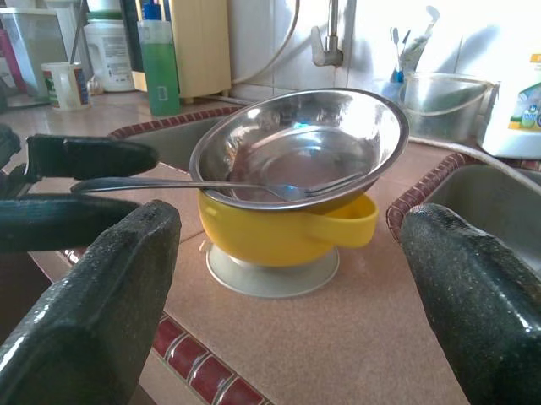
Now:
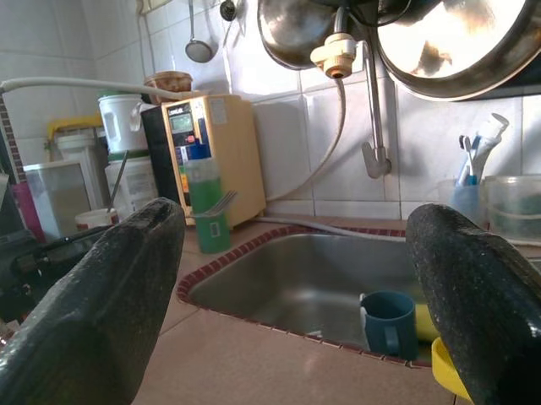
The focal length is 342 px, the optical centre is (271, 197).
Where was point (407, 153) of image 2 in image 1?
[358, 46]
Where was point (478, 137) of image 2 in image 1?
[409, 30]
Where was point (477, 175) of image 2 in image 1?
[403, 71]
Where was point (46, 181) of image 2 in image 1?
[21, 28]
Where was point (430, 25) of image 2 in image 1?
out of view
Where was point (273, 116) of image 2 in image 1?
out of view
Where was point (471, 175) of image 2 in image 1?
[397, 71]
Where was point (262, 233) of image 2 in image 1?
[214, 108]
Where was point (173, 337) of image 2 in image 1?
hidden
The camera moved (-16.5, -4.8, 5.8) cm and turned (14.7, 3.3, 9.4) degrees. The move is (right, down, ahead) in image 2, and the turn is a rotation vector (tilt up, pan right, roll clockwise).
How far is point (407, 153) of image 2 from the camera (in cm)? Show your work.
Match in image 1: (358, 46)
Lens distortion: small
Without the rotation = (358, 46) rotated by (-14.7, -3.3, -9.4) degrees = (315, 134)
Parallax in x = 315 - 407 = -92 px
Pixels from centre = 315 - 271 = 44 px
Depth = (focal length * move right - pixels from centre * move ahead) / parallax = (342 * (-16.5) - 44 * 5.8) / (-92) = (-5643 - 255.2) / (-92) = -5898.2 / (-92) = 64.1 cm
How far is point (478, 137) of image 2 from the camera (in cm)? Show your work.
Match in image 1: (409, 30)
Lens distortion: small
Without the rotation = (409, 30) rotated by (-14.7, -3.3, -9.4) degrees = (356, 114)
Parallax in x = 356 - 478 = -122 px
Pixels from centre = 356 - 271 = 85 px
Depth = (focal length * move right - pixels from centre * move ahead) / parallax = (342 * (-16.5) - 85 * 5.8) / (-122) = (-5643 - 493) / (-122) = -6136 / (-122) = 50.3 cm
